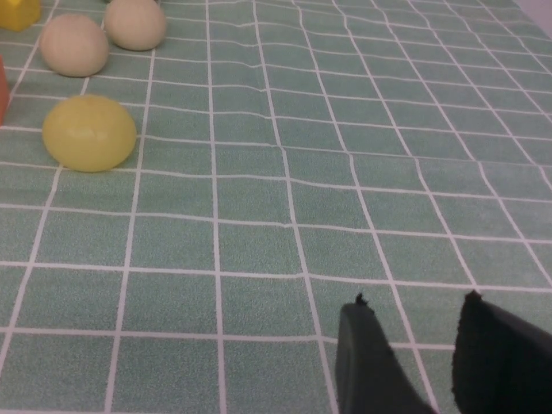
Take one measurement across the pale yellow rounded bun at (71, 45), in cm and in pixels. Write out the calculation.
True size ≈ 5.1 cm
Opposite edges: (39, 45), (108, 45)
Apparent size = 108 - 39 = 69 px
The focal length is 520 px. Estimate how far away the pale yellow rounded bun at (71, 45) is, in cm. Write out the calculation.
Distance from the camera = focal length × true size / apparent size = 520 × 5.1 / 69 = 38.4 cm
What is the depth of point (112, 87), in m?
0.402
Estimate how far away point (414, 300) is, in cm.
27.2
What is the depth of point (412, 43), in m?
0.503
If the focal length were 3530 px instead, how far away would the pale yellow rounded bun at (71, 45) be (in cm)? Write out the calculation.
Distance from the camera = focal length × true size / apparent size = 3530 × 5.1 / 69 = 260.9 cm
